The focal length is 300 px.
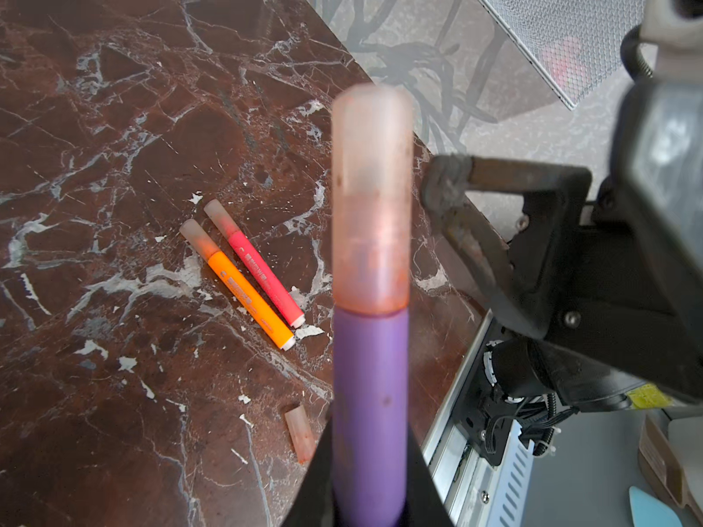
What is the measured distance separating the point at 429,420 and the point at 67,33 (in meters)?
0.500

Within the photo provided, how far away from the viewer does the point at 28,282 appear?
0.688ft

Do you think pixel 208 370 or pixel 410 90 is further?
pixel 410 90

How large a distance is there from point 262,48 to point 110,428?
1.485ft

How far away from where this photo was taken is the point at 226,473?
21.3 centimetres

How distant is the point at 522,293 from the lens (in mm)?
110

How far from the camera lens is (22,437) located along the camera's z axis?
18.0 cm

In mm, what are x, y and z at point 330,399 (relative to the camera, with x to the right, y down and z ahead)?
(-18, 113, 266)

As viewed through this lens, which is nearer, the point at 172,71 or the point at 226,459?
the point at 226,459

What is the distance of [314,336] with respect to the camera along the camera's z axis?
28.6cm

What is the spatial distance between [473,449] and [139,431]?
29.9 cm

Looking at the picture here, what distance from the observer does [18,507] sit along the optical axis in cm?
16.9

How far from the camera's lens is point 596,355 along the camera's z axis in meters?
0.099

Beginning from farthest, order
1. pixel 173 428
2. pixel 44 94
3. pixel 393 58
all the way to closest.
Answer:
pixel 393 58 > pixel 44 94 > pixel 173 428

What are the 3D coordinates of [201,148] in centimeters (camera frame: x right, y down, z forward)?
(-15.3, -11.0, 31.5)

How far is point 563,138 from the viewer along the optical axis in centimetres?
47.1

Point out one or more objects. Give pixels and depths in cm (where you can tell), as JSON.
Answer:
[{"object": "purple pen", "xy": [369, 388]}, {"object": "translucent pinkish cap", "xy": [372, 205]}, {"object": "capped red-pink pen", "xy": [264, 268], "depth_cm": 27.7}]

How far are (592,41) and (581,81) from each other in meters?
0.051
